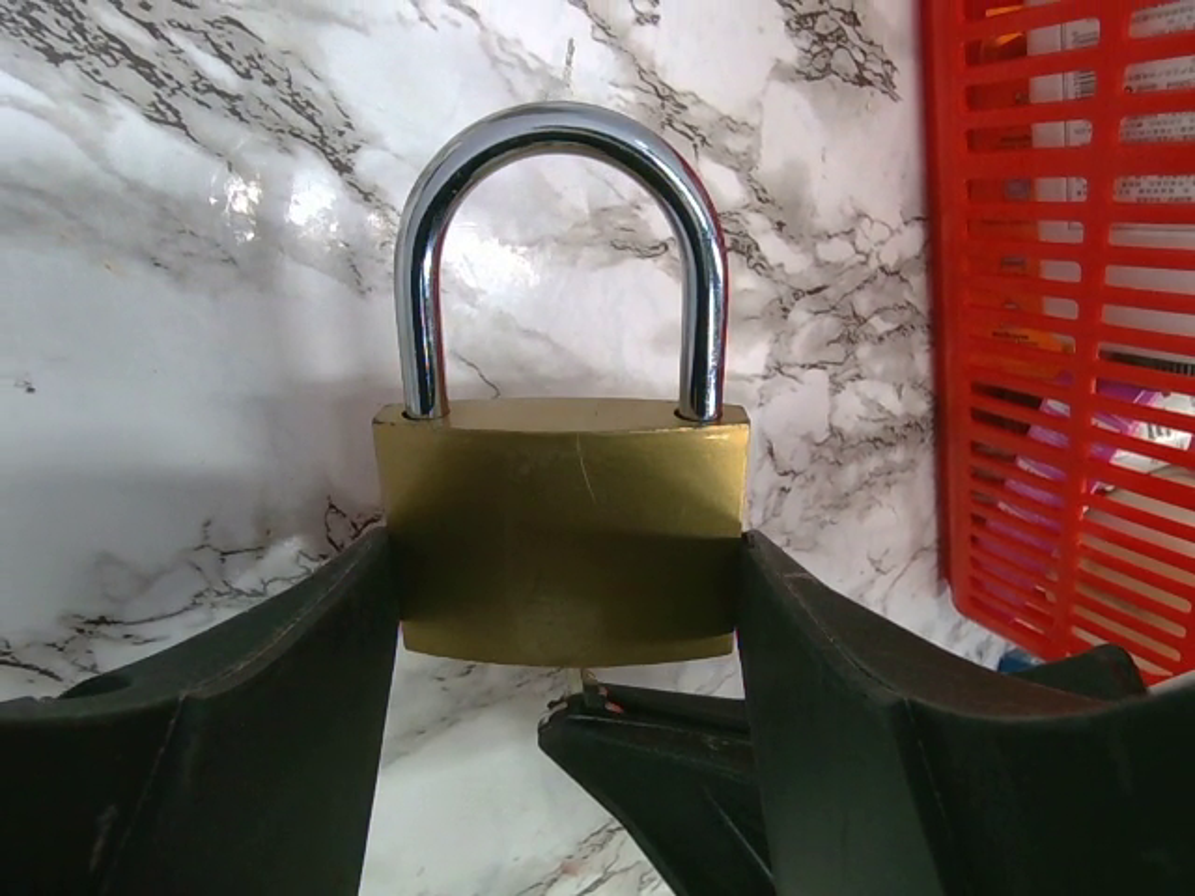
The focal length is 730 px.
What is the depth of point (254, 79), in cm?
13.0
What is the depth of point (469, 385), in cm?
17.5
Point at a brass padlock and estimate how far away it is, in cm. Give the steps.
Position in the image: (566, 531)
Opposite edges: (561, 103), (561, 665)
Span in the image = 665 - 103 = 562 px
Actual span ≈ 9.9 cm
Depth = focal length · actual span / span in the image = 730 · 9.9 / 562 = 12.9 cm
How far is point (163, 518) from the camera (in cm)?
13.8
